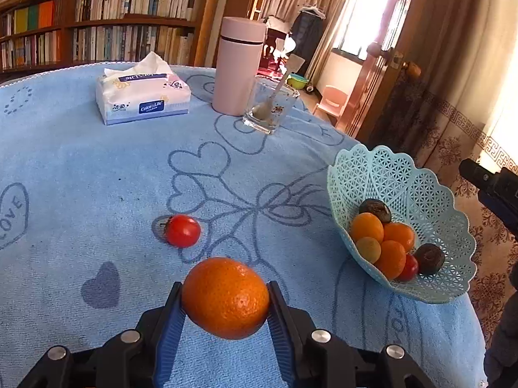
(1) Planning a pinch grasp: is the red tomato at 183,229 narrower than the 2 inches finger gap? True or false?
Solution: True.
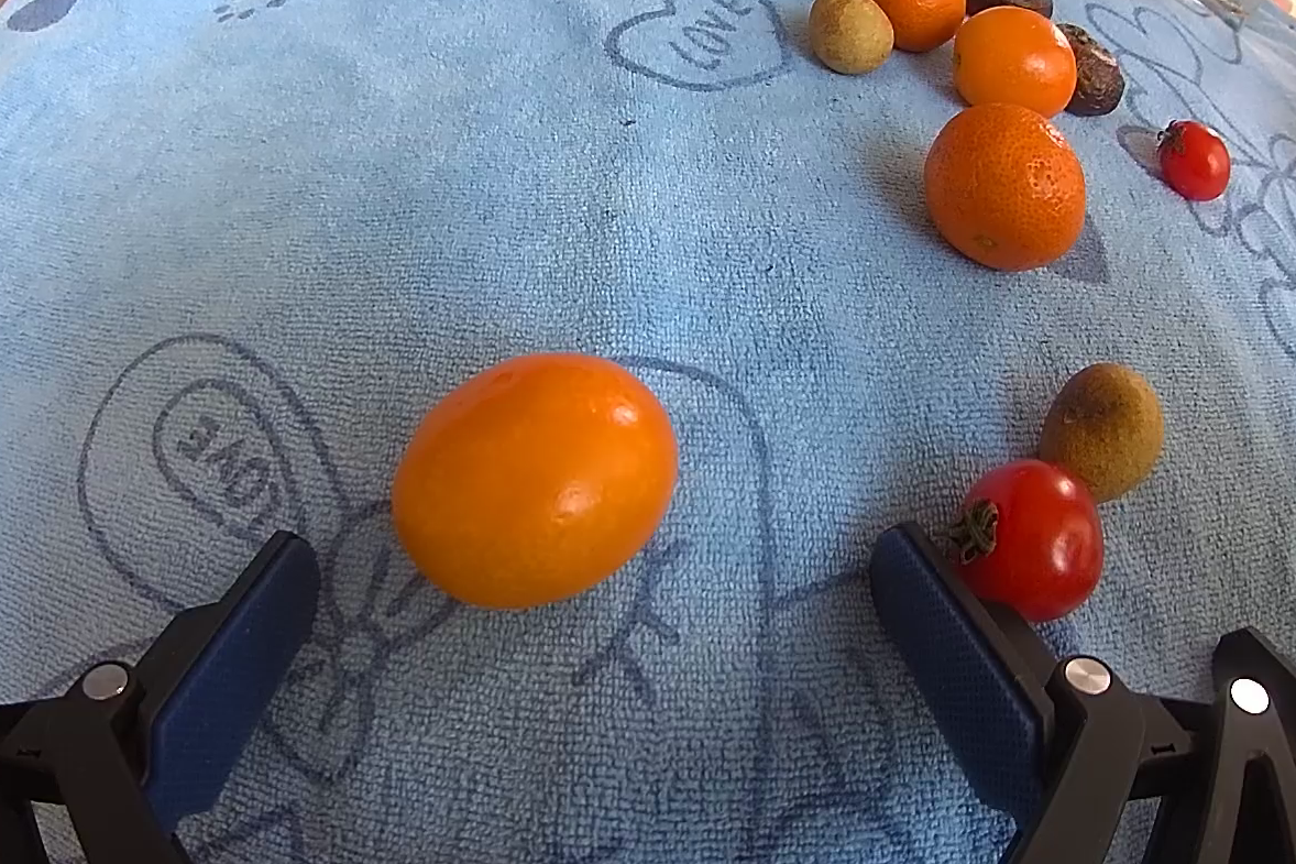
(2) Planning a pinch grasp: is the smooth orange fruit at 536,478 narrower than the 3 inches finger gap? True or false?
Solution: True.
